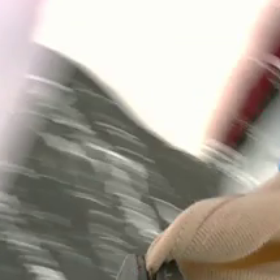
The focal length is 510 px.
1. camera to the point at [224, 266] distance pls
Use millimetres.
156
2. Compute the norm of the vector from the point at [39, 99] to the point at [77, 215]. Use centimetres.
16.9
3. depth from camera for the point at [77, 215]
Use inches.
26.1
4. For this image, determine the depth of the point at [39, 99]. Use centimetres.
71.0
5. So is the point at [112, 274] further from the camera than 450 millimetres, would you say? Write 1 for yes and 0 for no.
1
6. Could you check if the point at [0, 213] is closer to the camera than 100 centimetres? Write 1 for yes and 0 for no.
1
